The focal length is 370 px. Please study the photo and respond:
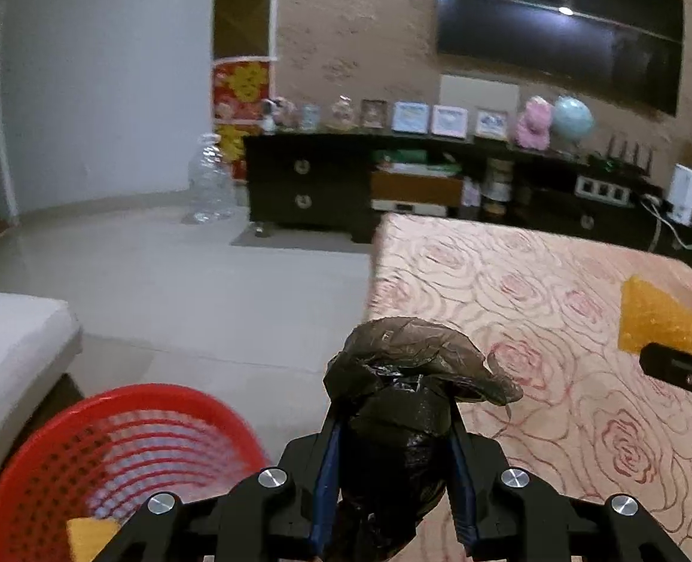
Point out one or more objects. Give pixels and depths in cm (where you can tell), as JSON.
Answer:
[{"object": "red mesh basket", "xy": [91, 473]}, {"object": "crumpled black plastic bag", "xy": [396, 437], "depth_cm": 8.9}]

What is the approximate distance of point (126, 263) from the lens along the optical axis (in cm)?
143.5

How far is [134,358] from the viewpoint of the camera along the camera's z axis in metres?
0.924

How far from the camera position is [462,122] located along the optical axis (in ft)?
4.101

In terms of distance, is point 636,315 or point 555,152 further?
point 555,152

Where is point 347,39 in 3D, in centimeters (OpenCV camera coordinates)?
(-2.9, -113.4, 147.0)

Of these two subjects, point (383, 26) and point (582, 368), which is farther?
point (383, 26)

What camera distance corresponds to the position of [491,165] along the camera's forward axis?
139.8 cm

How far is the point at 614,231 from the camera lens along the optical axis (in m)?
1.161

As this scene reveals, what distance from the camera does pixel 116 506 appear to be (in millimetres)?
215

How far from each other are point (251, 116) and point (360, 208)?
0.822 meters

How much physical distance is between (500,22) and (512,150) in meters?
0.641

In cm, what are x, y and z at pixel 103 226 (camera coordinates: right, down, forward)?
(-145.9, -35.9, 186.3)

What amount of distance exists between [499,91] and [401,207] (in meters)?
0.752

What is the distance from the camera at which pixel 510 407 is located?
0.894 feet

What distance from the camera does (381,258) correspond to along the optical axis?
0.505 m

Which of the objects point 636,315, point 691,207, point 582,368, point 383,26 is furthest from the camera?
point 383,26

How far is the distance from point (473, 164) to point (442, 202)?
0.748 feet
